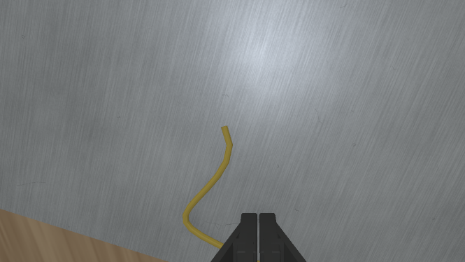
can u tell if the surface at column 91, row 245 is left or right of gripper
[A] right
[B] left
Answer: B
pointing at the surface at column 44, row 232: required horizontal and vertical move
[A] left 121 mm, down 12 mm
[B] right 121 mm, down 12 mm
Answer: A
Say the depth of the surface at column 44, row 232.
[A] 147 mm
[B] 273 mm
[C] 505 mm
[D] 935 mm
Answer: A
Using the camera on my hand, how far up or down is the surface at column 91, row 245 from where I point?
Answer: down 19 mm
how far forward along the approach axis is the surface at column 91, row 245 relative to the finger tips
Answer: 7 mm
